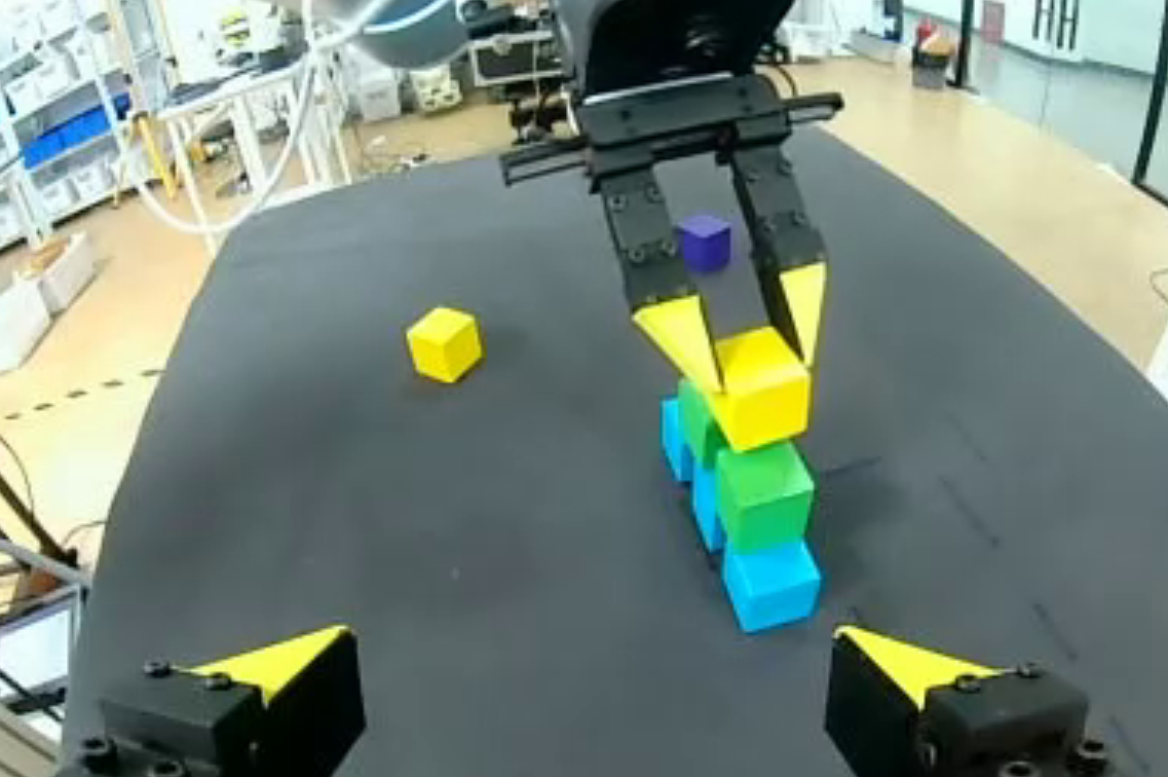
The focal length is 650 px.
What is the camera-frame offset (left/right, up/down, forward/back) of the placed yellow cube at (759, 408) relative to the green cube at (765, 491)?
left 3 millimetres, up 30 millimetres, back 3 millimetres

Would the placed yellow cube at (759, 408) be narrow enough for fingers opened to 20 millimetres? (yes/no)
no

